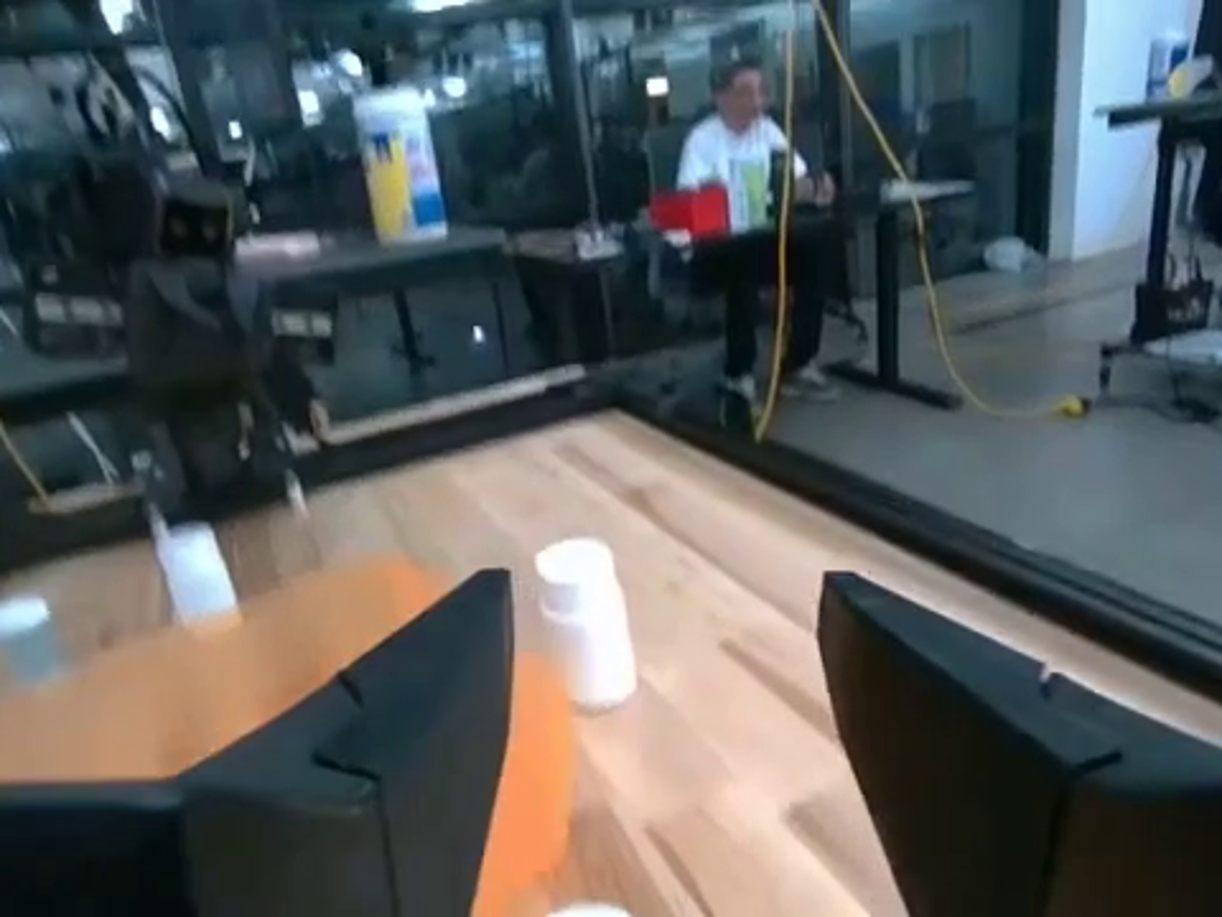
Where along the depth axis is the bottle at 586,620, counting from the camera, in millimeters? About 373 mm.
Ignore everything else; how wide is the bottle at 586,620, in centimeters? About 3 cm.
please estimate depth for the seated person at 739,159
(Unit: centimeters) About 300 cm.
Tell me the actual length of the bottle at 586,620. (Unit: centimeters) About 8 cm.
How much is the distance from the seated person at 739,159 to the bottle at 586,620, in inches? About 115 in.
